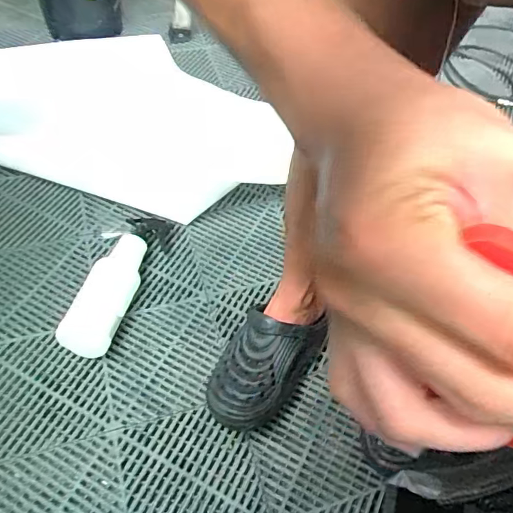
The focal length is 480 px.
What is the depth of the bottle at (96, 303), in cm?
88.3
